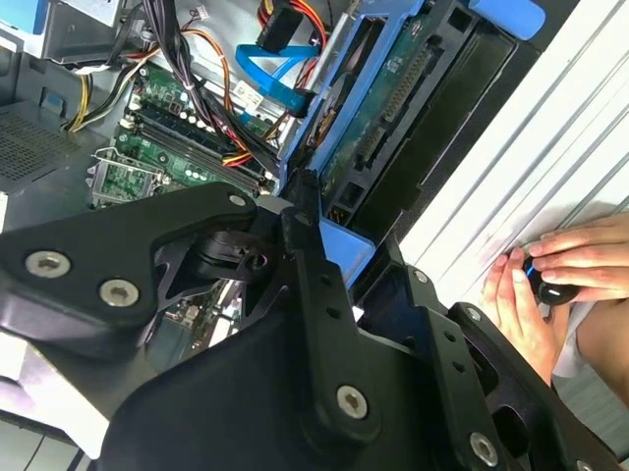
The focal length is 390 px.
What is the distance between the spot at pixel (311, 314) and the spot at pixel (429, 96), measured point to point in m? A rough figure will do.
0.07
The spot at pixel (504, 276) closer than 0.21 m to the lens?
no
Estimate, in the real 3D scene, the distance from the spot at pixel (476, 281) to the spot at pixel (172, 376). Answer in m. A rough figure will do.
0.48
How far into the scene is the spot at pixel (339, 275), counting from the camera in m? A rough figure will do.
0.09
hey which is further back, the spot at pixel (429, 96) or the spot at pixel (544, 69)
spot at pixel (544, 69)
